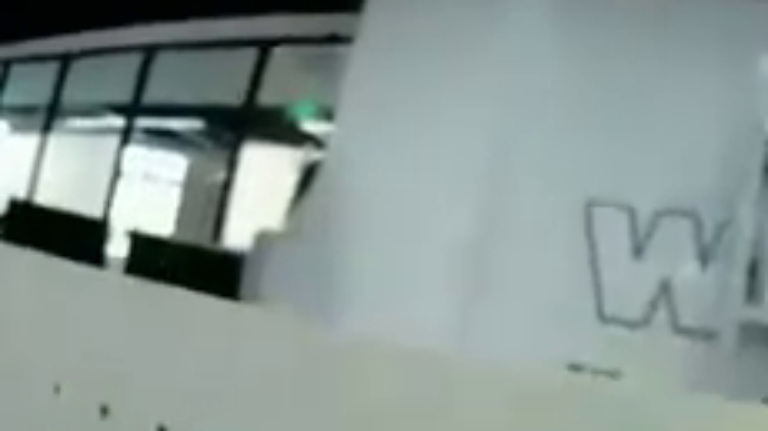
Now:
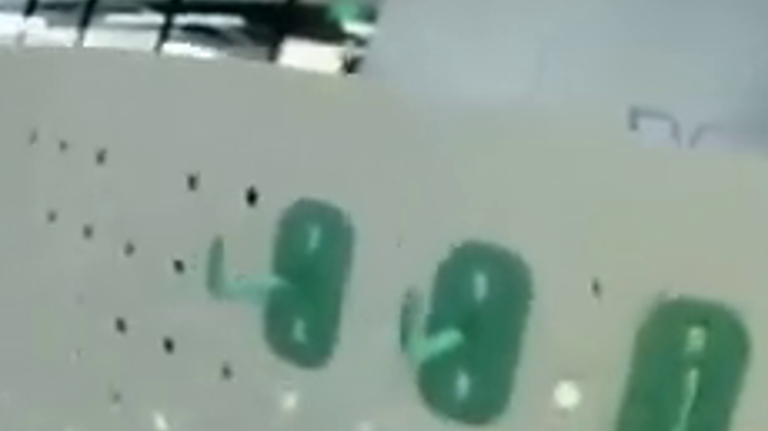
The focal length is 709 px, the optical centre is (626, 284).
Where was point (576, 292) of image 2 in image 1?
out of view
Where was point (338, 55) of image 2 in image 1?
[296, 161]
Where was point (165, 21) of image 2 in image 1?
[126, 125]
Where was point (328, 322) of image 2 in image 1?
out of view
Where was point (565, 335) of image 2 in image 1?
out of view
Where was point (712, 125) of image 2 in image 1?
[675, 209]
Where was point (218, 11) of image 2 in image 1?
[177, 115]
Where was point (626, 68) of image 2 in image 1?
[584, 158]
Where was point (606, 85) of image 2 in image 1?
[565, 176]
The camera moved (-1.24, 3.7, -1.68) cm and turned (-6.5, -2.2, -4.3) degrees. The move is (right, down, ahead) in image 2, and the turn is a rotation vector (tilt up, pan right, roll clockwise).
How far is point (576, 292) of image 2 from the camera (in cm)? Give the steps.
Same point in image 1: out of view, so can't triangulate
Depth: about 16.4 cm
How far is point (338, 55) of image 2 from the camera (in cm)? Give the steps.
Same point in image 1: (296, 161)
Lens distortion: too large to triangulate
Depth: about 337.4 cm
